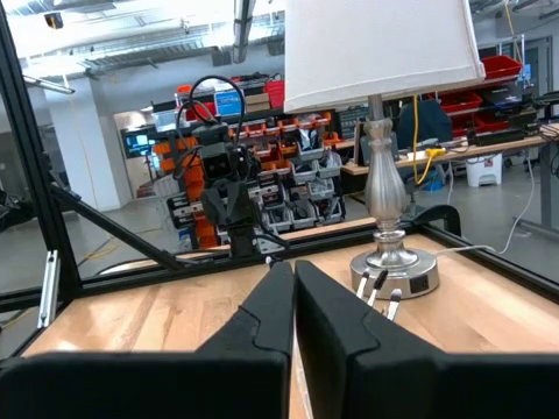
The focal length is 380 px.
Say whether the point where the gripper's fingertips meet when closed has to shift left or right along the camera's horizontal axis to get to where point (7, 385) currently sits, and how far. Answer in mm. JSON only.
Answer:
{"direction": "left", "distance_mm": 28}

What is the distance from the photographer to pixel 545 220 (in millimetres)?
2753

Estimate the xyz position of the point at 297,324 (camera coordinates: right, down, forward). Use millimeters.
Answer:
(4, 28, 91)

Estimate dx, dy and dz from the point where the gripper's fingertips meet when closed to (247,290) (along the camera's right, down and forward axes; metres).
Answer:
(-0.059, 0.120, 0.535)

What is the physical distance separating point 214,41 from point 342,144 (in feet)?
10.201

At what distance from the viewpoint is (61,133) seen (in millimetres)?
4816

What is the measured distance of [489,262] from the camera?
58.5 centimetres

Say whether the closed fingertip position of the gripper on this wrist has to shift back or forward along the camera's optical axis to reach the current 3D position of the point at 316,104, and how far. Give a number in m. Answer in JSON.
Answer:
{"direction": "forward", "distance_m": 0.361}

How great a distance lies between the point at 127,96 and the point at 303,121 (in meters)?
3.562

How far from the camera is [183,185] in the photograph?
257.0 centimetres

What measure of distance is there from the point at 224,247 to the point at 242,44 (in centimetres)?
429.8

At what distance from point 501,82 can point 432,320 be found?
444.4 centimetres

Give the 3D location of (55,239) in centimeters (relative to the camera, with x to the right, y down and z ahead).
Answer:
(-43.4, 5.8, 69.5)

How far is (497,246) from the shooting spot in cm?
266.6

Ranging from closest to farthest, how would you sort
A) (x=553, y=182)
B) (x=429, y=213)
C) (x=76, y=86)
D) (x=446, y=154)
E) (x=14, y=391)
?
(x=14, y=391) → (x=429, y=213) → (x=446, y=154) → (x=553, y=182) → (x=76, y=86)

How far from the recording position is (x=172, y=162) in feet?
8.580

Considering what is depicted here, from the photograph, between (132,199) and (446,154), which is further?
(132,199)

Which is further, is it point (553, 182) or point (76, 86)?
point (76, 86)

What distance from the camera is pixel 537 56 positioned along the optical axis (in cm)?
492.5

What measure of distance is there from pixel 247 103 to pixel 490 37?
4.218 m

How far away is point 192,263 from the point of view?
0.752 meters

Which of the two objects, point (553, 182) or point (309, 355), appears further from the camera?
point (553, 182)

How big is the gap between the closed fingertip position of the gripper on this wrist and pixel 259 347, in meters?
0.051

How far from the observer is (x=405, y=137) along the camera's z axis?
240.9 centimetres

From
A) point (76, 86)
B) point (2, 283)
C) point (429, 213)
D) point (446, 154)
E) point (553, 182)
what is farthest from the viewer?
point (76, 86)

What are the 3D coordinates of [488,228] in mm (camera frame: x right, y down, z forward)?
(1604, 149, 3004)

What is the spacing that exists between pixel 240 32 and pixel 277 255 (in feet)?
14.310
